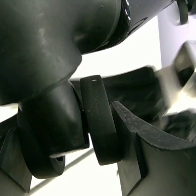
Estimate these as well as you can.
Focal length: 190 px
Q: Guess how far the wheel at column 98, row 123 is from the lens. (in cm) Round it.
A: 9 centimeters, roughly.
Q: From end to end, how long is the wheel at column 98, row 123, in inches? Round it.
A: 2 inches or so.
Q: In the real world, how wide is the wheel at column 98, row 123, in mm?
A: The wheel at column 98, row 123: about 13 millimeters.
